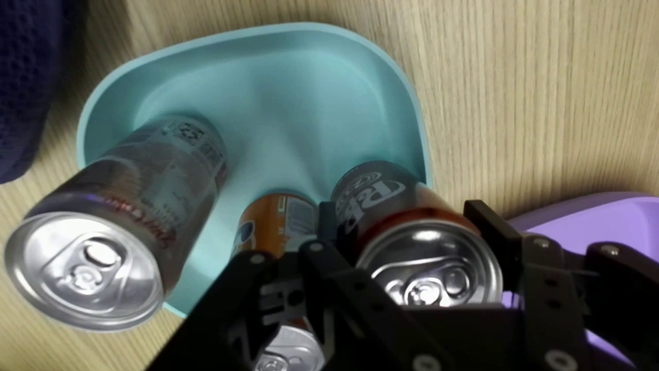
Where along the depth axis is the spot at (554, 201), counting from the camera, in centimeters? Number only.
27.3
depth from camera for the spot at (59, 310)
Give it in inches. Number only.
5.5
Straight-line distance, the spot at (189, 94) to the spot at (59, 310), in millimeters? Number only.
129
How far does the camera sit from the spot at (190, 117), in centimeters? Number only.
22.2
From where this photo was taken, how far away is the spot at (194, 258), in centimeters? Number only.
26.9
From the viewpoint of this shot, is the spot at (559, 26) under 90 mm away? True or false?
false
